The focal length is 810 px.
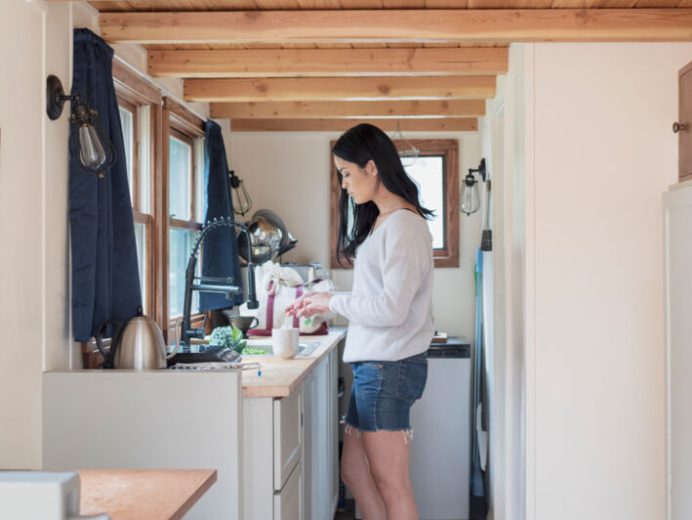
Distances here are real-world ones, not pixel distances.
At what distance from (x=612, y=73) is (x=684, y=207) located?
0.89 m

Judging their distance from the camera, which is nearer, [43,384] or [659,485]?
[43,384]

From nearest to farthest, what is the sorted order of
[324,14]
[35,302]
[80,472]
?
[80,472]
[35,302]
[324,14]

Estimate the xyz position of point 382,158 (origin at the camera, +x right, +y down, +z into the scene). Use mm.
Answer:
(109, -302, 2416)

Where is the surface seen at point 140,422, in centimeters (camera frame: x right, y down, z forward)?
(-58, 46, 233)

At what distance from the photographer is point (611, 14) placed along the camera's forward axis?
269 centimetres

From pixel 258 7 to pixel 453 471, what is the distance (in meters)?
2.61

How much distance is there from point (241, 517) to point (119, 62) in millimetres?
1727

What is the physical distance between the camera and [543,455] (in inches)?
112

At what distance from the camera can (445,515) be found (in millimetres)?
4250

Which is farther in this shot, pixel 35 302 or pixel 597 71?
pixel 597 71

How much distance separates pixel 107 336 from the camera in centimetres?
280

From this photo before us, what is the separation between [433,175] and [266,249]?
4.00 feet

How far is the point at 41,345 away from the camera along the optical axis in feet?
7.74

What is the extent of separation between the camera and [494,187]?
12.9 ft

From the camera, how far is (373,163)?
2429 mm

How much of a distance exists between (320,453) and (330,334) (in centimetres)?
85

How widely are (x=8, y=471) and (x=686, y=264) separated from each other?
1.65 m

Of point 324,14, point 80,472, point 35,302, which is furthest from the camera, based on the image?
point 324,14

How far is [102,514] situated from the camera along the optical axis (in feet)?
3.61

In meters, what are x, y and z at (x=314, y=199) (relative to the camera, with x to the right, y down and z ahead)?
(-0.19, -0.38, 5.09)

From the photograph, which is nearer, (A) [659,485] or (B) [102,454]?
(B) [102,454]

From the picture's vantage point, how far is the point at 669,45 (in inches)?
109
